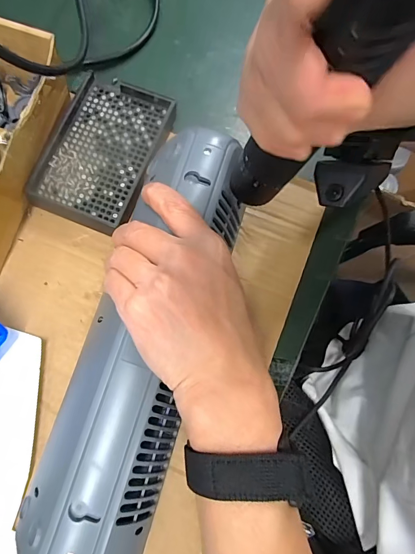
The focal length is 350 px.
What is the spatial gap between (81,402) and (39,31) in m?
0.286

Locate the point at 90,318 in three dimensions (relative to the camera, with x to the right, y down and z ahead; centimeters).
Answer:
(-10.3, 3.7, 28.2)

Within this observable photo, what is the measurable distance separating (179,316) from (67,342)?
0.455 feet

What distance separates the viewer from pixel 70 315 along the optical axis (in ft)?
0.919

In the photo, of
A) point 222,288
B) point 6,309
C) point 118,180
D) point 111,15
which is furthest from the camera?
point 111,15

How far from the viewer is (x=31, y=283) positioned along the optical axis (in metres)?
0.281

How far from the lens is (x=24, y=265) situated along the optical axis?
0.285m

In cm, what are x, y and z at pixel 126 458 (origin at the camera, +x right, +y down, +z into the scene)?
(-4.8, 10.6, 18.9)

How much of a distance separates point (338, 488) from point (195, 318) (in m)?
0.248

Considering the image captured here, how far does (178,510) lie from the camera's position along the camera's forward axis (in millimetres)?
248

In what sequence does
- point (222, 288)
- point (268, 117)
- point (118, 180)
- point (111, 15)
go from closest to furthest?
point (268, 117) → point (222, 288) → point (118, 180) → point (111, 15)

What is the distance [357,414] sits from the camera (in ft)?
1.146

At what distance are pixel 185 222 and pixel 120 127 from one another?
0.165m

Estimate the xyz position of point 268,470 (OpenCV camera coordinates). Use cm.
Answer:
(2.7, 9.5, 17.1)

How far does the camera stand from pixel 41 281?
0.929ft

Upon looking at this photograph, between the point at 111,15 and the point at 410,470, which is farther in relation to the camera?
the point at 111,15

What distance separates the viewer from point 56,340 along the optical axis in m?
0.271

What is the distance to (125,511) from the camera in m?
0.185

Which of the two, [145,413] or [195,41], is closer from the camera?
[145,413]

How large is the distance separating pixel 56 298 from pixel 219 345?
0.166 metres

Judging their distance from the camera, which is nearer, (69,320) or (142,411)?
(142,411)

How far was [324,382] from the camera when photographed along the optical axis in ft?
1.320

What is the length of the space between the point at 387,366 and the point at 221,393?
253mm
